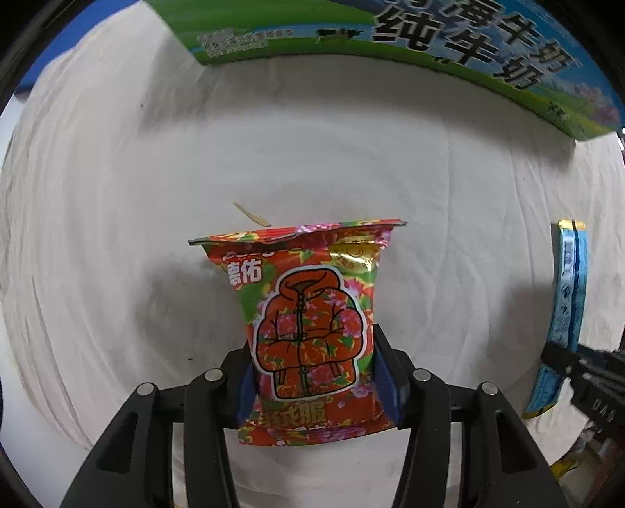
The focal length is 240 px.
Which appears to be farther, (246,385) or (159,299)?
(159,299)

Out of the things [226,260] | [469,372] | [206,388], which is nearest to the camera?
[206,388]

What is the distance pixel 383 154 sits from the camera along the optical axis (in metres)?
0.102

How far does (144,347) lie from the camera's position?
11.2 cm

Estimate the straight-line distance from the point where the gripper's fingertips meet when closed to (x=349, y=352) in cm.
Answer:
4.9

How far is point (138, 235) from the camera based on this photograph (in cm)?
10.8

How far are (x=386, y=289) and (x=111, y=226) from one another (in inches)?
6.43

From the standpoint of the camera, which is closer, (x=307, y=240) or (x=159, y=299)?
(x=307, y=240)

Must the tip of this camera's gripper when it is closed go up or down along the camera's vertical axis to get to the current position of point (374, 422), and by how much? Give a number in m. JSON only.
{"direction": "down", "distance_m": 0.031}

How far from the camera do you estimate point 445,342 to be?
0.107 metres

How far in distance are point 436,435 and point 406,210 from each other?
9.3 cm

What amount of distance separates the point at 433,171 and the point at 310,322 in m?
0.091

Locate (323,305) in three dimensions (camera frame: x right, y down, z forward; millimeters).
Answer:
(3, 14, 84)

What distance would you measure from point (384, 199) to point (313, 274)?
0.051 metres

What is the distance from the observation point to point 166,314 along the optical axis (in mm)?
110

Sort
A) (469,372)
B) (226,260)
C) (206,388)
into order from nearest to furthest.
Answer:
(206,388) < (226,260) < (469,372)

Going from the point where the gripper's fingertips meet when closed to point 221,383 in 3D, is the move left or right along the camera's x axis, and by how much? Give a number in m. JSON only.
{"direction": "left", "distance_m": 0.031}

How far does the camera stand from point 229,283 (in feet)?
0.352

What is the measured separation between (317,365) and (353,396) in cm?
2.0

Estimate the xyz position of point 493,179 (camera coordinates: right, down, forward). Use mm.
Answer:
(100, -48, 100)

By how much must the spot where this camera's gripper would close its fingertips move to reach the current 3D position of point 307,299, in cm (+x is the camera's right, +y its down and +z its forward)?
(-0.3, -2.3, -4.7)

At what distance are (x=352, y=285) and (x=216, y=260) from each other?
5.2cm

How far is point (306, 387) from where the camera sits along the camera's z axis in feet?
0.269

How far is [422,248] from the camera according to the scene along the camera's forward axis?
0.343ft

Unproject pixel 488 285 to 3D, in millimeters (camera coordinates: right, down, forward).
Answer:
(94, 11, 104)

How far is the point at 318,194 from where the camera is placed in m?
0.104
